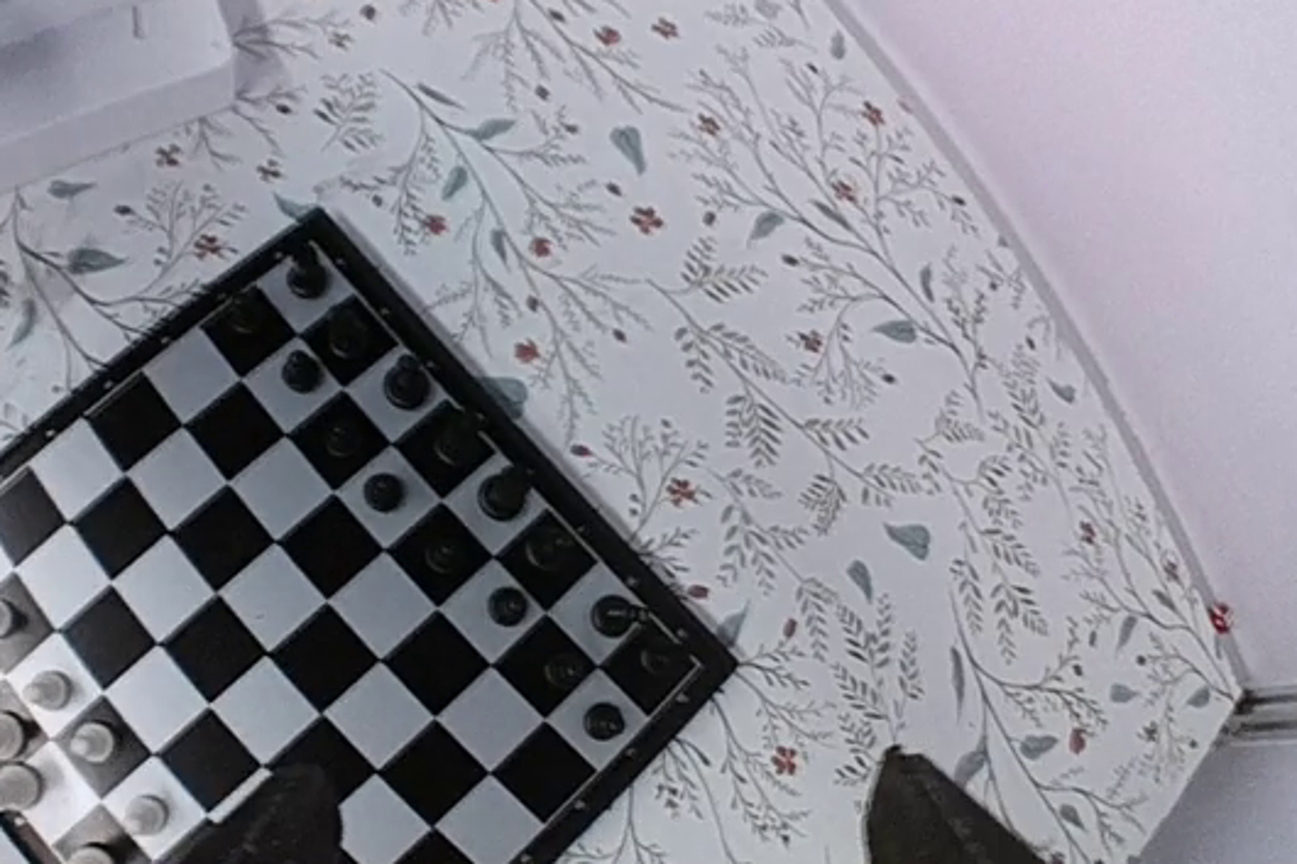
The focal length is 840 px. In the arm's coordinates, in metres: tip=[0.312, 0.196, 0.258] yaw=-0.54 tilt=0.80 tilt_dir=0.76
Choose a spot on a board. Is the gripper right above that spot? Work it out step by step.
Board: pixel (280, 547)
Where the gripper would land: (439, 706)
Offset right in the picture ~ -0.065 m
Offset up in the picture ~ 0.061 m
Picture right, in the arm's axes = (cos(yaw), sin(yaw)) = (cos(-0.54), sin(-0.54)) = (0.858, -0.514)
Picture up, in the arm's axes = (-sin(yaw), cos(yaw)) = (0.514, 0.858)
Move = offset right * picture right + offset up * picture up = -0.065 * (0.858, -0.514) + 0.061 * (0.514, 0.858) = (-0.024, 0.086) m
Goal = tip + move = (0.312, 0.196) + (-0.024, 0.086) = (0.288, 0.282) m
Distance to move = sqrt((-0.024)**2 + 0.086**2) = 0.089 m
Lined up (within 0.02 m)? 0.089 >= 0.02, so no
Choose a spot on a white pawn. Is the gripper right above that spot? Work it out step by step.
White pawn: pixel (13, 786)
Where the gripper would land: (439, 706)
Offset right in the picture ~ -0.175 m
Offset up in the picture ~ -0.046 m
Picture right, in the arm's axes = (cos(yaw), sin(yaw)) = (cos(-0.54), sin(-0.54)) = (0.858, -0.514)
Picture up, in the arm's axes = (-sin(yaw), cos(yaw)) = (0.514, 0.858)
Move = offset right * picture right + offset up * picture up = -0.175 * (0.858, -0.514) + (-0.046) * (0.514, 0.858) = (-0.174, 0.050) m
Goal = tip + move = (0.312, 0.196) + (-0.174, 0.050) = (0.138, 0.246) m
Distance to move = sqrt((-0.174)**2 + 0.050**2) = 0.181 m
Lined up (within 0.02 m)? 0.181 >= 0.02, so no
